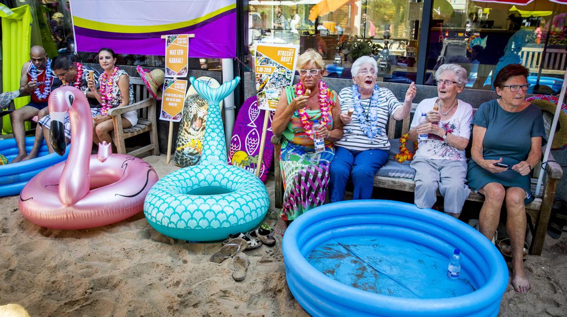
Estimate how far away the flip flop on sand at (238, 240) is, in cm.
348.4
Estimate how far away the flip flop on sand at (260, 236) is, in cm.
357.2
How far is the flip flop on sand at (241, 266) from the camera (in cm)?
318.8
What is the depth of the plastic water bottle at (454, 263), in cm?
290.8
